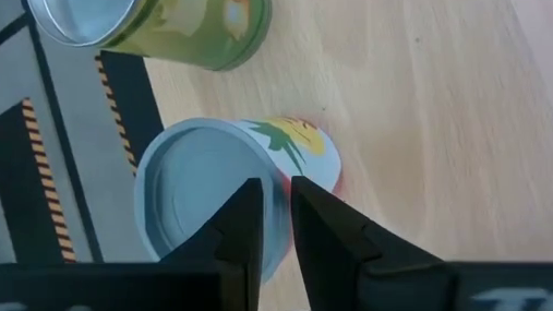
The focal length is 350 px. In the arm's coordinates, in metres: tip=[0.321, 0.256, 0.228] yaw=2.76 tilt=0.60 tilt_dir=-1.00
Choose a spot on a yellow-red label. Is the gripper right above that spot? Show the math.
Yellow-red label: pixel (319, 155)
Where the gripper would land: (318, 175)
Offset right in the picture ≈ -0.003 m
Offset up in the picture ≈ 0.007 m
Picture right, in the arm's axes = (cos(yaw), sin(yaw)) = (cos(2.76), sin(2.76)) = (-0.928, 0.372)
Picture up, in the arm's axes = (-sin(yaw), cos(yaw)) = (-0.372, -0.928)
Move = offset right × picture right + offset up × picture up = -0.003 × (-0.928, 0.372) + 0.007 × (-0.372, -0.928) = (0.000, -0.008) m
Goal = tip + move = (0.321, 0.256) + (0.000, -0.008) = (0.321, 0.248) m
Distance to move = √(0.000² + (-0.008)²) = 0.008 m
Lined up (within 0.02 m)? 0.008 < 0.02, so yes
